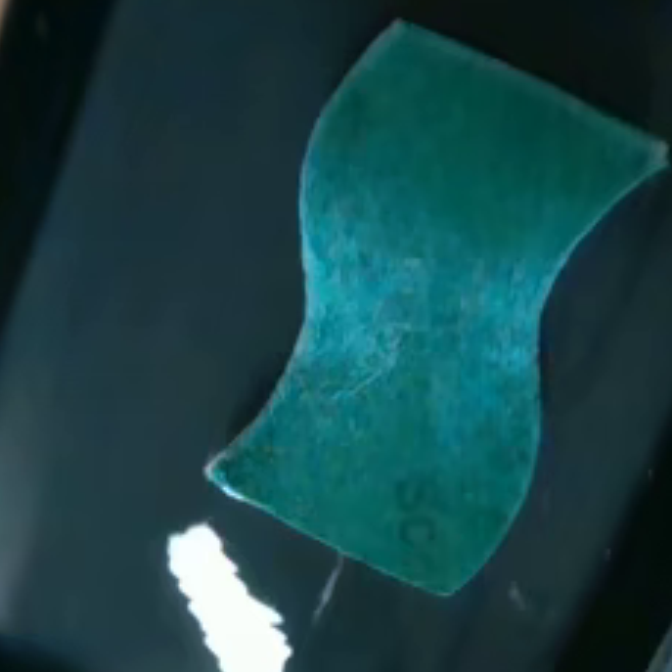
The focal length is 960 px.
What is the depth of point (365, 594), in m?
0.26
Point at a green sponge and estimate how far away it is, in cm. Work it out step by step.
Position in the image: (465, 174)
Edge pixels: (324, 541), (521, 73)
Apparent span = √((521 − 324)² + (541 − 73)²) = 508 px
Real span ≈ 11.3 cm
Distance from the camera = focal length × real span ÷ apparent span = 960 × 11.3 ÷ 508 = 21.4 cm
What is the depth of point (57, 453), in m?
0.26
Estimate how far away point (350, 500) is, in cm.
22.6
